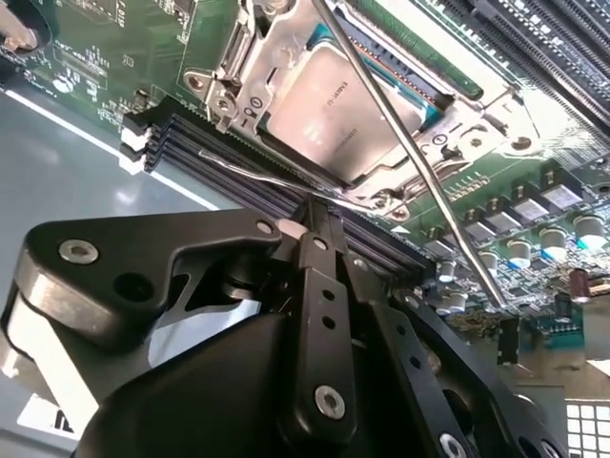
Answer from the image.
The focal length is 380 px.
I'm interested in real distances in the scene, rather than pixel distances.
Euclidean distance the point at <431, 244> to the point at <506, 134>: 2.4 inches
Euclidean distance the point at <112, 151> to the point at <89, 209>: 1.2 inches
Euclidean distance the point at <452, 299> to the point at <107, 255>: 6.8 inches
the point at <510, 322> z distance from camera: 7.9 inches
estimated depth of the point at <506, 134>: 4.3 inches
